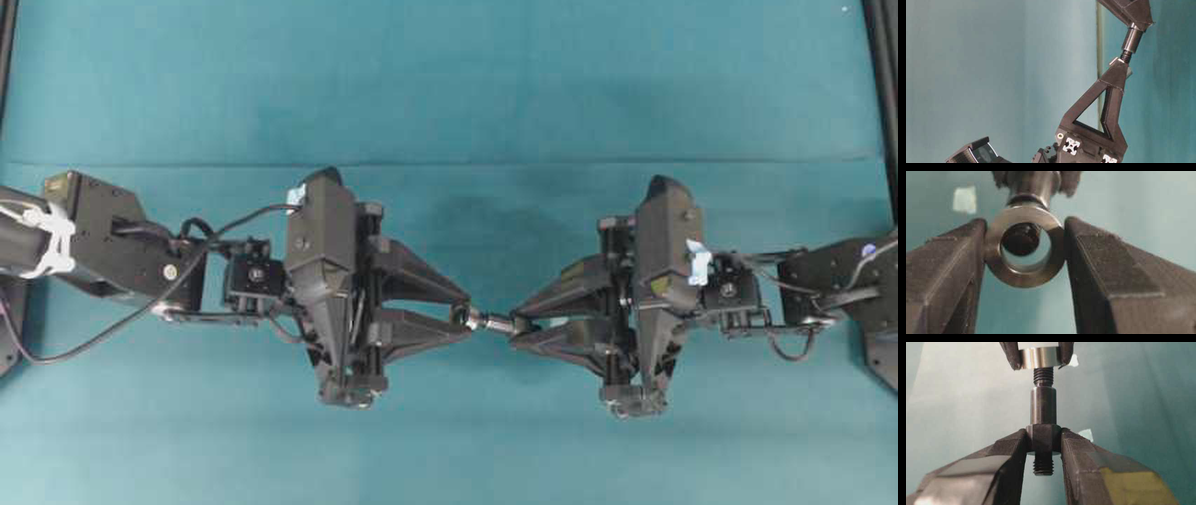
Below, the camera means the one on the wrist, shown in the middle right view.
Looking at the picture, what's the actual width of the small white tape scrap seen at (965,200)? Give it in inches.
About 0.5 inches, judging by the image.

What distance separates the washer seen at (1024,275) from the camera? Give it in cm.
Roughly 16.1 centimetres.

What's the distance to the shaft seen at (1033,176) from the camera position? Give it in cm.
It's 16.2 centimetres away.

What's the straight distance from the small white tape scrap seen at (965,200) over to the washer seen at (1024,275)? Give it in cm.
It's about 11.8 centimetres.

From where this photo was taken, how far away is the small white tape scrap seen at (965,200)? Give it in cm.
Approximately 27.2 centimetres.

